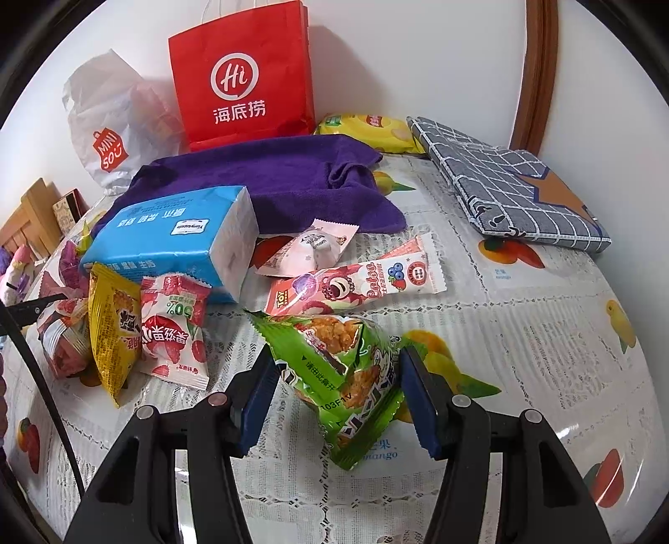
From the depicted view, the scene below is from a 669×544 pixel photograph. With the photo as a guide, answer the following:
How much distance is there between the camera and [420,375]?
0.087 metres

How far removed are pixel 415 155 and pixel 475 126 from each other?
0.218 meters

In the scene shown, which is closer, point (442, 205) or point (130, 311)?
point (130, 311)

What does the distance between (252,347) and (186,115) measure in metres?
0.424

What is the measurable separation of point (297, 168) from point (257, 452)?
337 millimetres

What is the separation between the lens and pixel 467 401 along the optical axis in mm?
70

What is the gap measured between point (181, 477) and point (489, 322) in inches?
8.83

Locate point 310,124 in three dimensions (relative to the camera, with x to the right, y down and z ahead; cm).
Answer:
(-4.9, -26.1, 36.0)

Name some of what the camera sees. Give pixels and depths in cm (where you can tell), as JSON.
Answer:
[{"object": "fruit-print tablecloth", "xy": [523, 318], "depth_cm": 16.4}, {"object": "blue tissue pack", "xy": [180, 239], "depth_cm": 14.3}, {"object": "checked pouch", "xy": [514, 188], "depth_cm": 28.0}, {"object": "red paper bag", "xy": [243, 80], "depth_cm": 28.2}, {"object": "green rice-cracker packet", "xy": [343, 377], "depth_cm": 8.7}, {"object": "white Miniso bag", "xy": [109, 126]}]

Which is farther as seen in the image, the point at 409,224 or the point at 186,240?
the point at 409,224

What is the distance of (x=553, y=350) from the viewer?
14.1 centimetres

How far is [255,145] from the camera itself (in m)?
0.351

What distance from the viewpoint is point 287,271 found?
183mm

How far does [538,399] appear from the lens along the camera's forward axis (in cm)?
11.7

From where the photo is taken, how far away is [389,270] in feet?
0.519

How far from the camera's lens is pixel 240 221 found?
18.4 centimetres

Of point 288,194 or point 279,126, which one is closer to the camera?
point 288,194

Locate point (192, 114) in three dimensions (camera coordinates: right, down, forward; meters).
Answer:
(-0.252, -0.292, 0.316)
